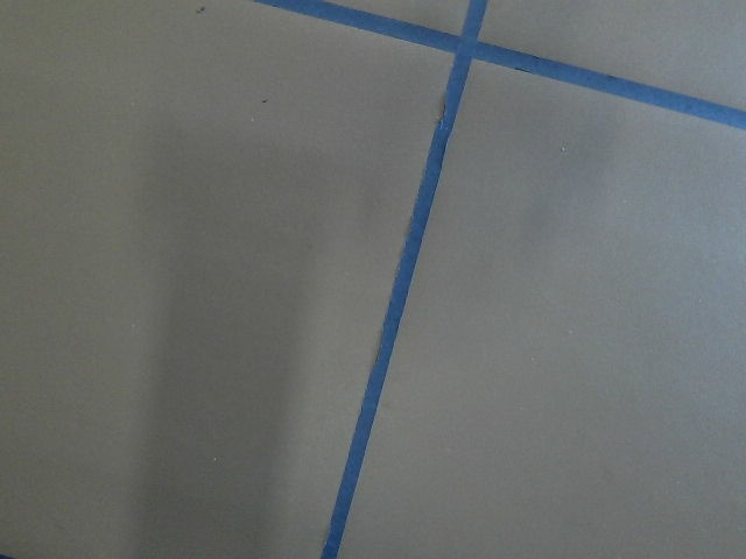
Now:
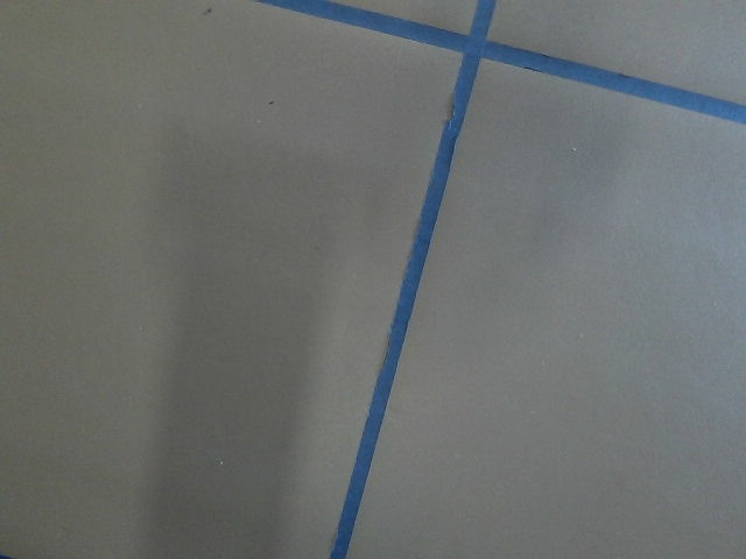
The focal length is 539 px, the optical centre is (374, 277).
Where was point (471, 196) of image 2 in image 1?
[462, 194]
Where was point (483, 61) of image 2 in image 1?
[474, 61]
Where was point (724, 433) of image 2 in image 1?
[709, 428]
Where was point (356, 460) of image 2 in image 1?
[348, 456]
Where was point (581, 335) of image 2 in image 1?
[569, 332]
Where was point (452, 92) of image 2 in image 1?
[444, 92]
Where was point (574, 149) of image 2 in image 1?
[563, 149]
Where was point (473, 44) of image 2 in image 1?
[465, 45]
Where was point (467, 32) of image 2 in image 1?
[459, 32]
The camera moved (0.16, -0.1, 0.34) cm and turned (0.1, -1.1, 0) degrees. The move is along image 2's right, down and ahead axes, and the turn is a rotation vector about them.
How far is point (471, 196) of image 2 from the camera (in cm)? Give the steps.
Same point in image 1: (462, 194)
Lens distortion: small
With the camera's turn undone = (462, 194) rotated by (-0.1, 1.1, 0) degrees = (473, 195)
Parallax in x = 473 - 471 = 2 px, too small to triangulate
Depth by eye ≈ 32.2 cm
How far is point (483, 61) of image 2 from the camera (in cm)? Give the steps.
Same point in image 1: (474, 61)
Lens distortion: small
With the camera's turn undone = (474, 61) rotated by (-0.1, 1.1, 0) degrees = (485, 61)
Parallax in x = 485 - 483 = 2 px, too small to triangulate
Depth by eye ≈ 31.3 cm
